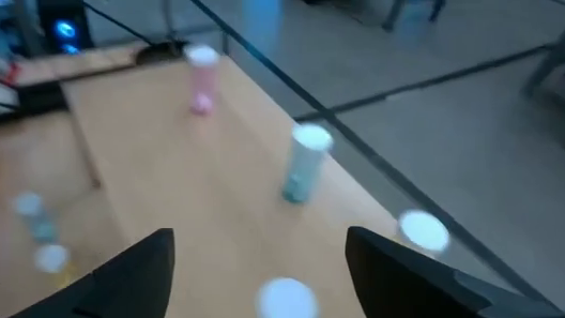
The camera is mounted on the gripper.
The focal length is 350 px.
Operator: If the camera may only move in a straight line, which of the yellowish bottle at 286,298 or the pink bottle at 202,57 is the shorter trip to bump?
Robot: The yellowish bottle.
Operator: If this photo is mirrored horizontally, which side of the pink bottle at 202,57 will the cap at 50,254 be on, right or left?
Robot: Right.
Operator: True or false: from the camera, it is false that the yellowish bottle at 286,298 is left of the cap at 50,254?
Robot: True.
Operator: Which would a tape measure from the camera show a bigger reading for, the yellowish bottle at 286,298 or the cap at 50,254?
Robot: The cap.
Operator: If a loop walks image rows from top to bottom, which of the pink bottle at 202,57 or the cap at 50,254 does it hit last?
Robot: The cap.
